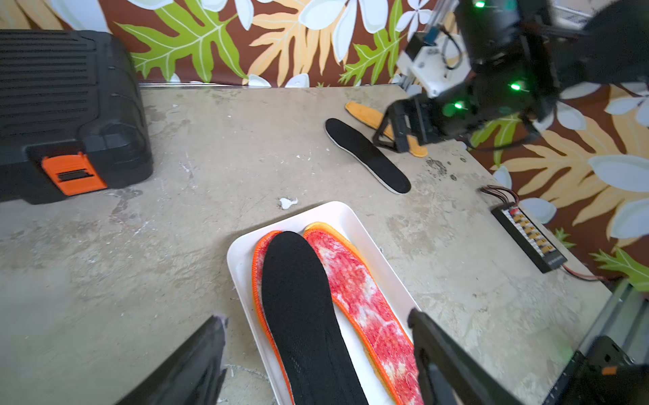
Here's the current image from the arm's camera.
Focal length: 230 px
1. What's the range from the camera to the black insole at pixel <296, 293>?
26 cm
2. The black insole at pixel <296, 293> is on the left or the right of the end effector?
left
